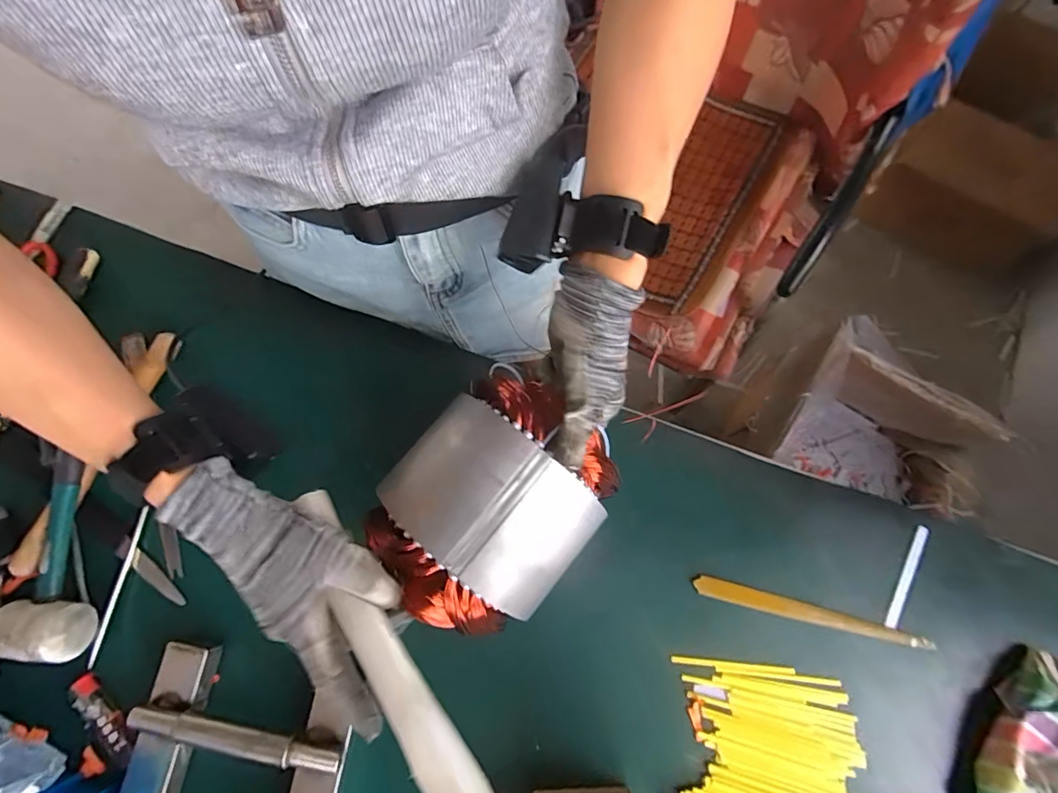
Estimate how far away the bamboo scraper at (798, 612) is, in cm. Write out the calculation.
Edge pixels: (690, 582), (936, 648)
Physical size ≈ 23.5 cm
Size in the image = √((936 - 690)² + (648 - 582)²) = 255 px
Focal length ≈ 500 px
Distance from the camera = focal length × physical size / size in the image = 500 × 23.5 / 255 = 46.1 cm
